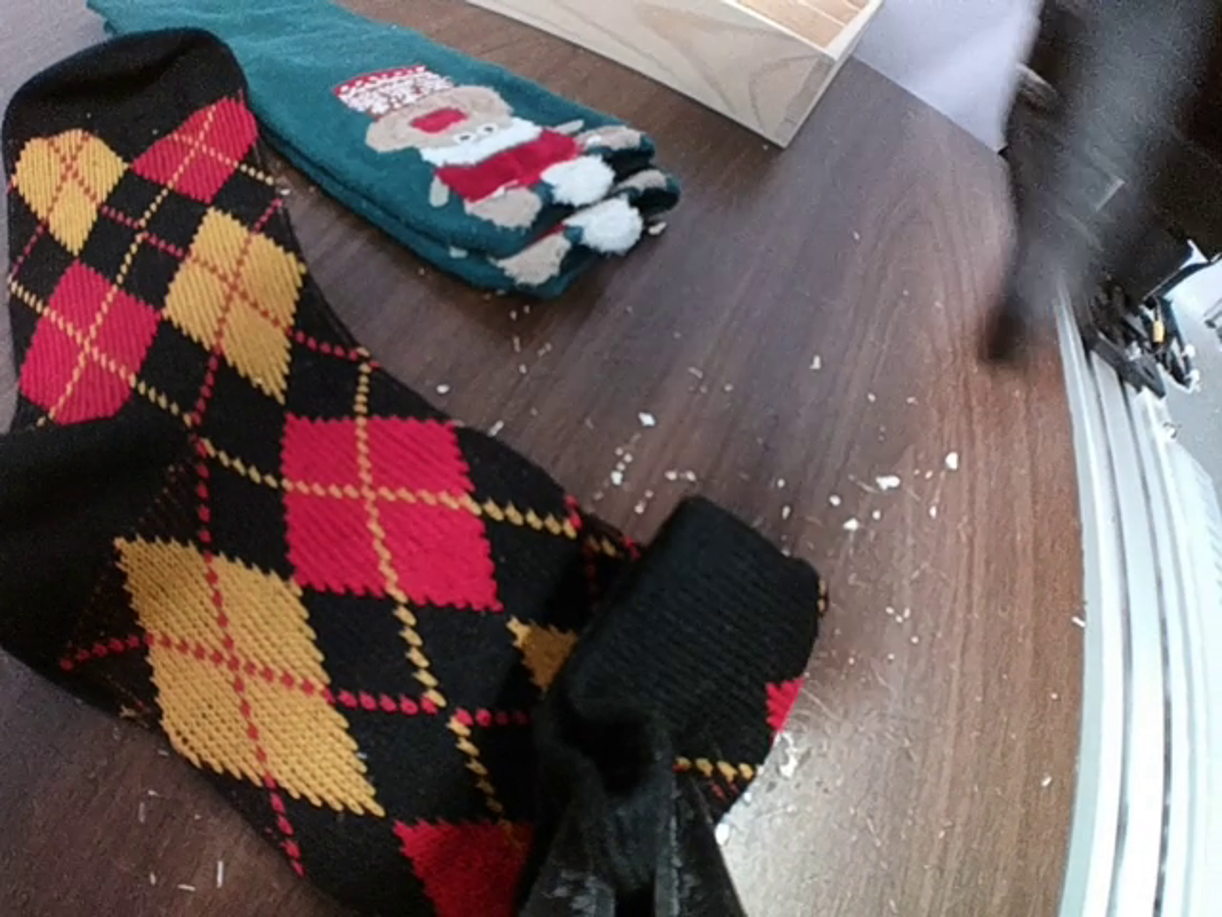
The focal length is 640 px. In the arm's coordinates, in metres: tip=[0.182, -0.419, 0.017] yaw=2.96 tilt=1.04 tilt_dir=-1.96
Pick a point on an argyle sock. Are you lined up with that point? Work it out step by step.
Argyle sock: pixel (264, 554)
Where the gripper would land if lowered straight down: (614, 807)
Offset right in the image ~ -0.065 m
Offset up in the image ~ 0.033 m
Image right, in the arm's axes = (cos(yaw), sin(yaw)) = (cos(2.96), sin(2.96)) = (-0.984, 0.181)
Image up, in the arm's axes = (-sin(yaw), cos(yaw)) = (-0.181, -0.984)
Move = offset right * image right + offset up * image up = -0.065 * (-0.984, 0.181) + 0.033 * (-0.181, -0.984) = (0.058, -0.044) m
Target = tip + move = (0.182, -0.419) + (0.058, -0.044) = (0.240, -0.463) m
Distance to move = sqrt(0.058**2 + (-0.044)**2) = 0.073 m
Lined up (within 0.02 m)? 0.073 >= 0.02, so no
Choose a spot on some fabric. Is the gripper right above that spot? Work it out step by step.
Fabric: pixel (455, 153)
Where the gripper would land if lowered straight down: (614, 807)
Offset right in the image ~ -0.054 m
Offset up in the image ~ 0.158 m
Image right, in the arm's axes = (cos(yaw), sin(yaw)) = (cos(2.96), sin(2.96)) = (-0.984, 0.181)
Image up, in the arm's axes = (-sin(yaw), cos(yaw)) = (-0.181, -0.984)
Move = offset right * image right + offset up * image up = -0.054 * (-0.984, 0.181) + 0.158 * (-0.181, -0.984) = (0.025, -0.165) m
Target = tip + move = (0.182, -0.419) + (0.025, -0.165) = (0.207, -0.584) m
Distance to move = sqrt(0.025**2 + (-0.165)**2) = 0.167 m
Lined up (within 0.02 m)? 0.167 >= 0.02, so no
